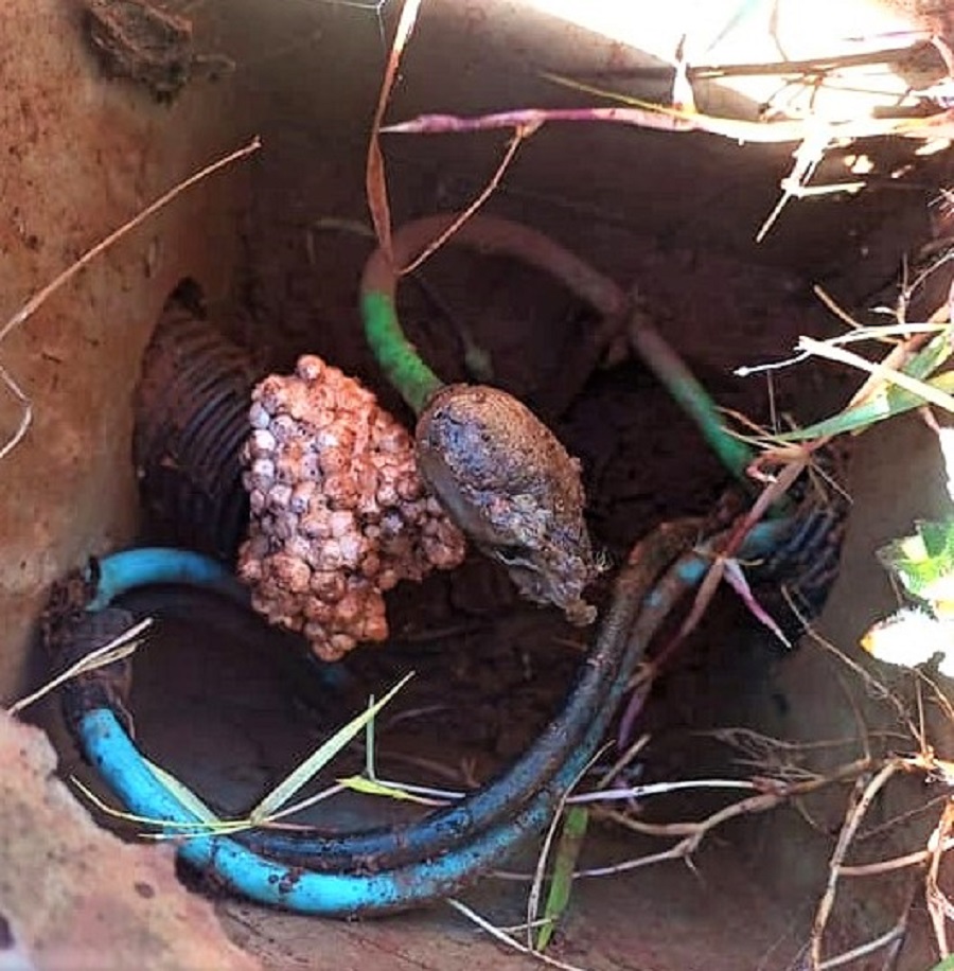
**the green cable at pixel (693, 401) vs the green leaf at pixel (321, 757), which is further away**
green cable

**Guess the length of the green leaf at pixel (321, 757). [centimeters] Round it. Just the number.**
5

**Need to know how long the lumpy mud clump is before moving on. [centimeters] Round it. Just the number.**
7

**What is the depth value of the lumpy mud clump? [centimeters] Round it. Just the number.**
56

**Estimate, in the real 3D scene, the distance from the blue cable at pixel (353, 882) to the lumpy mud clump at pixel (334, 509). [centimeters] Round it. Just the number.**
9

